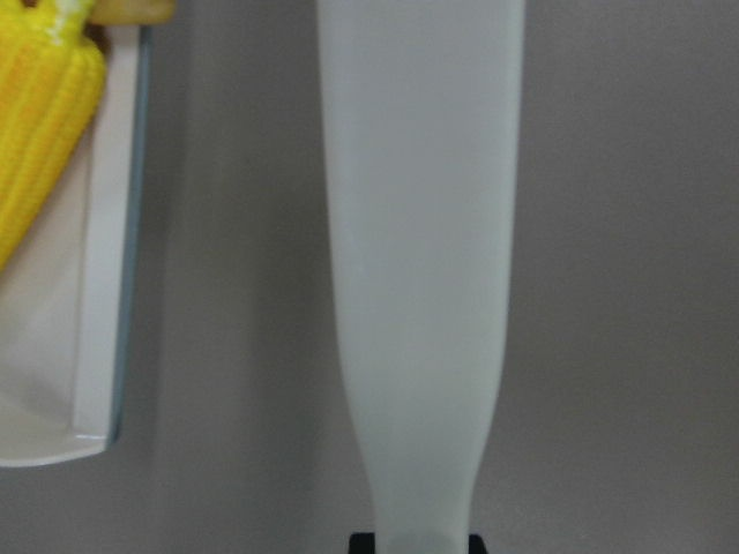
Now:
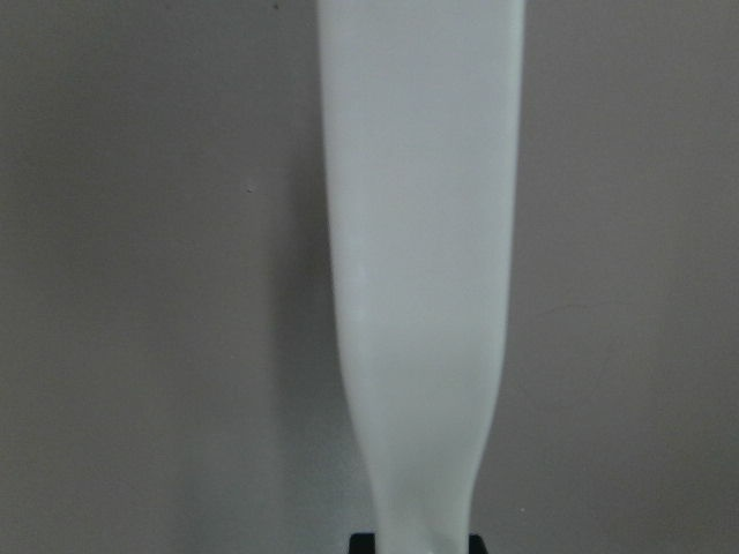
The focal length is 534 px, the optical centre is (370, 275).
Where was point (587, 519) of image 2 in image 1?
out of view
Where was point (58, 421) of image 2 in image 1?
[547, 372]
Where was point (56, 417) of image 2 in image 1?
[546, 367]
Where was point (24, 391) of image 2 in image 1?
[525, 340]
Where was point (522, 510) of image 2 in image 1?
out of view
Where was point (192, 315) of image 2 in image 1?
[699, 292]
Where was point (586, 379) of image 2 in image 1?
out of view
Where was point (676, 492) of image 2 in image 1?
out of view
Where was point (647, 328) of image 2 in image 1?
out of view
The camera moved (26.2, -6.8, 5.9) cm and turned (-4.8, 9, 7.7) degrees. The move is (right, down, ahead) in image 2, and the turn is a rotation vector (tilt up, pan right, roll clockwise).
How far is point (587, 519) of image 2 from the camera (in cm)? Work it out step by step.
Match in image 1: out of view, so can't triangulate
Estimated depth ≈ 36.5 cm
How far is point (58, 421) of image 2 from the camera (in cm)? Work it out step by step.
Match in image 1: (547, 372)
Lens distortion: small
With the camera's turn undone = (547, 372) rotated by (4.8, -9, -7.7) degrees = (465, 306)
Shift in x = 465 − 58 = 407 px
Pixels from centre = 465 − 370 = 95 px
Depth = (focal length × move right − pixels from centre × move ahead) ÷ shift = (534 × 26.2 − 95 × 5.9) ÷ 407 = (13990.8 − 560.5) ÷ 407 = 13430.3 ÷ 407 = 33.0 cm
